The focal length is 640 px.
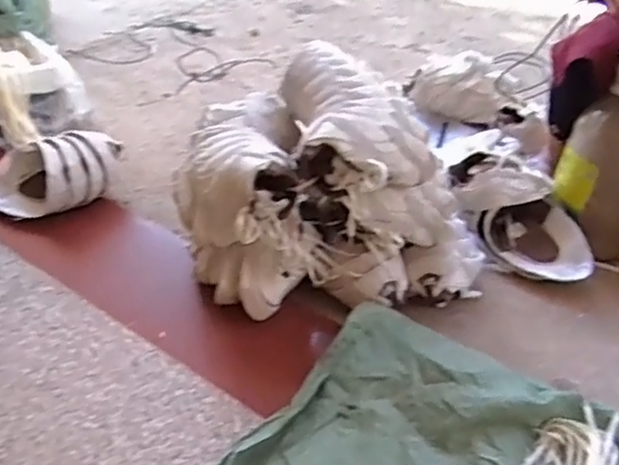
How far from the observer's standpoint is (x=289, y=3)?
2.62 m

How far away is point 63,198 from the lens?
1311 mm

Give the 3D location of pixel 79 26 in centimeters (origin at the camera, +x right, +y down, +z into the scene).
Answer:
(-84.9, -76.0, 237.5)

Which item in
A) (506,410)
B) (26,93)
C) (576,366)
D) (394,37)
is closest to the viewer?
(506,410)

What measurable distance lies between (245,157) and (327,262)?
24.7 centimetres

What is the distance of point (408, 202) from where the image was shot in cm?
107.8

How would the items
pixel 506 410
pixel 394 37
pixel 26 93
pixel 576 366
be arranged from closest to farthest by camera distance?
pixel 506 410 → pixel 576 366 → pixel 26 93 → pixel 394 37

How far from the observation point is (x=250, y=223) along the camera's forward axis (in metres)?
1.03

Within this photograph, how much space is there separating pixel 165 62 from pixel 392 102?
3.915 ft

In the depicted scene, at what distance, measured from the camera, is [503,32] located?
2371 mm

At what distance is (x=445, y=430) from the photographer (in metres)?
0.94

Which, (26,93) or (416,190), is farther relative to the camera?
(26,93)

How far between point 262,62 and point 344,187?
4.038 ft

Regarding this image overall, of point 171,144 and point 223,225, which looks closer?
point 223,225

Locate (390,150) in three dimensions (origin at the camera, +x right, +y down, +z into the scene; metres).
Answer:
(0.127, -0.129, 1.003)

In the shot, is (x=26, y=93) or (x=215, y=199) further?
(x=26, y=93)

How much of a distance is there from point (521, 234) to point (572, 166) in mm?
175

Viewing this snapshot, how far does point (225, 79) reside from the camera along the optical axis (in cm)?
197.3

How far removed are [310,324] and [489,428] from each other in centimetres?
35.9

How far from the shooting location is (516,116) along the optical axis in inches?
67.61

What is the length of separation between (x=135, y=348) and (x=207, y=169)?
1.084 feet

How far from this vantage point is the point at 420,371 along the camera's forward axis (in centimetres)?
97.9

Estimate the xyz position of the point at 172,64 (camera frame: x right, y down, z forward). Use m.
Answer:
(-0.439, -0.538, 2.053)
